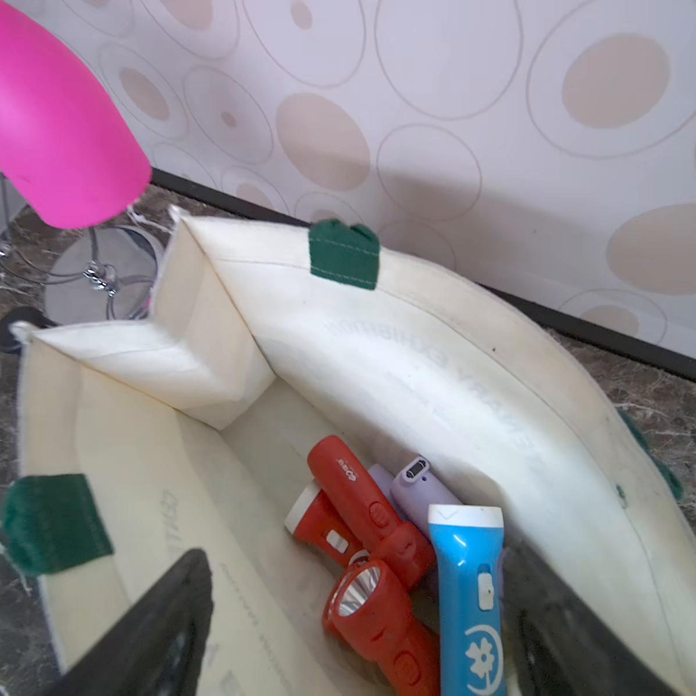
How much is the width of the red flashlight located at column 390, row 537 (metres)? Leave out the unit.
0.034
